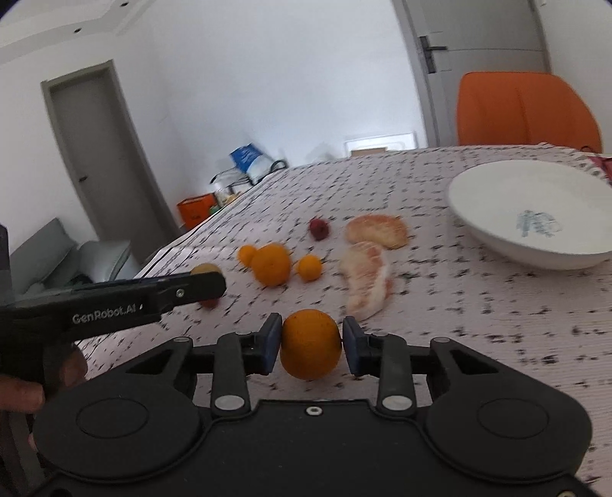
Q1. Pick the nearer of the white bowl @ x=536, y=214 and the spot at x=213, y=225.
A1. the white bowl @ x=536, y=214

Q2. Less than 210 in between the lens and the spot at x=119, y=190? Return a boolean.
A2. true

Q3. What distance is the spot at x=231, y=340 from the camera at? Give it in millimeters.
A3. 90 mm

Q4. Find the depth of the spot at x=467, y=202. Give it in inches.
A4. 10.3 in

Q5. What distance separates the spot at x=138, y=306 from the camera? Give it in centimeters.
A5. 12.4 cm

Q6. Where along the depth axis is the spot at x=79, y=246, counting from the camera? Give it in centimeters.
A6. 161.6 cm

